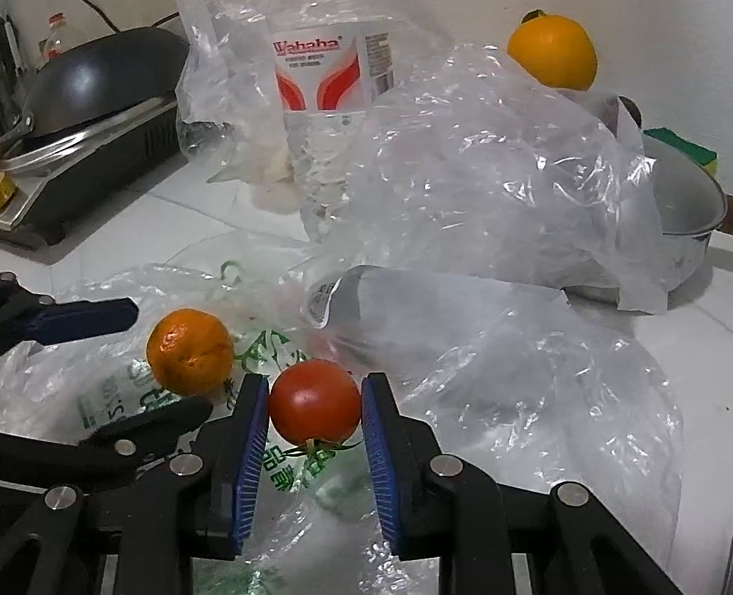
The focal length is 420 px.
Query: What's the distance between the spot at pixel x=591, y=275 and the stem-down tomato at x=315, y=402 in cm? Just the number.
Result: 10.1
Query: What's the distance between the spot at pixel x=179, y=259 and the spot at pixel x=68, y=54 in cm? Just the number.
Result: 38.8
Query: What's the distance between the spot at pixel x=167, y=484 and the spot at pixel x=184, y=75 in cm? Just the number.
Result: 34.7
Query: What's the distance between the spot at pixel x=353, y=330 and the spot at pixel x=393, y=460 in cm? Just the number.
Result: 8.6
Query: depth check: the stem-down tomato at x=315, y=402 vs the spot at pixel x=179, y=259, which is farther
Result: spot at pixel x=179, y=259
Query: Which one is more distant from the lens: the spot at pixel x=591, y=275 or the spot at pixel x=167, y=484?
Result: spot at pixel x=591, y=275
